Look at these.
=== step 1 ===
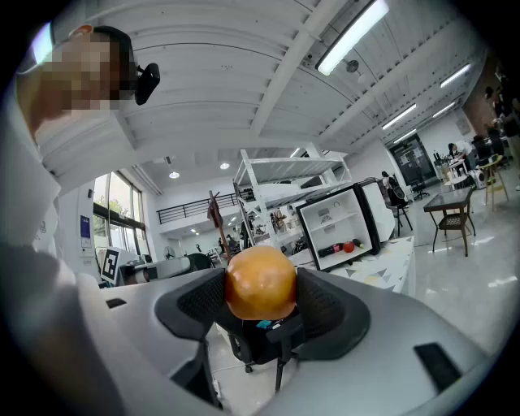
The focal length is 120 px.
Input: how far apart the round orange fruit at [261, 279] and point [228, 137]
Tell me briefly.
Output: My estimate is 2.16 metres.
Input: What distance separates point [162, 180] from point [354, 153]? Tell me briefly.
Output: roughly 8.81 metres
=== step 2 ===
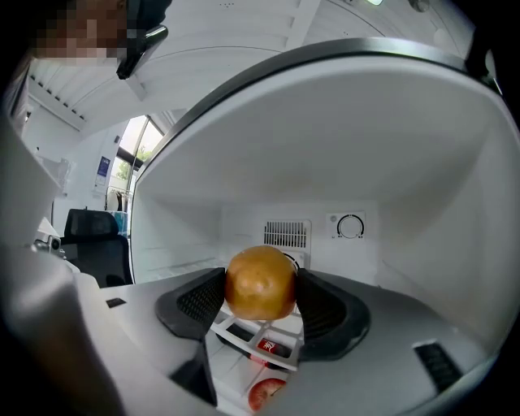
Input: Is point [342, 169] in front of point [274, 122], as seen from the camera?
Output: no
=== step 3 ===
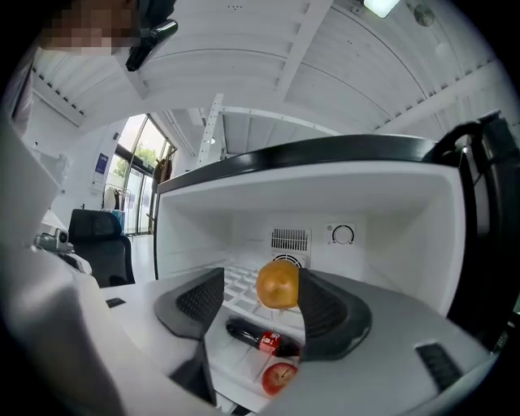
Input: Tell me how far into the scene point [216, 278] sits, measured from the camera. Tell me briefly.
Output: It's 0.08 metres away.
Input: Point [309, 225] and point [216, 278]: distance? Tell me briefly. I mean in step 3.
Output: Around 0.23 metres.
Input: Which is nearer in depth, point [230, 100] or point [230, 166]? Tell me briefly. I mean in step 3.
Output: Point [230, 166] is nearer the lens.
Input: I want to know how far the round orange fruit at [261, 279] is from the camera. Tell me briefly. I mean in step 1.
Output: I'd estimate 0.08 metres.
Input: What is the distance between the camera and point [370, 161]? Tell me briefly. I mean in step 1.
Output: Approximately 3.49 metres.
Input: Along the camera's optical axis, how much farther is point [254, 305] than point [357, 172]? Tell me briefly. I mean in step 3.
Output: 0.08 metres.
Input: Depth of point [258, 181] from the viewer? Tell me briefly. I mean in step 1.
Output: About 1.78 metres.
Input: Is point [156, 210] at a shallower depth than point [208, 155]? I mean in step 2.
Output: no
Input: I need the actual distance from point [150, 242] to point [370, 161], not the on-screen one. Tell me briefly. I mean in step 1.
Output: Estimated: 9.73 metres.
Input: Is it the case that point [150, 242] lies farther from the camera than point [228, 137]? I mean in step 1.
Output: yes
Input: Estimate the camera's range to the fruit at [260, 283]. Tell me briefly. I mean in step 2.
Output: 0.08 metres.
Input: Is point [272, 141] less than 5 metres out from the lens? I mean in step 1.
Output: yes
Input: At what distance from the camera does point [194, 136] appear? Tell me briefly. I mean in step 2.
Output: 0.06 metres from the camera.
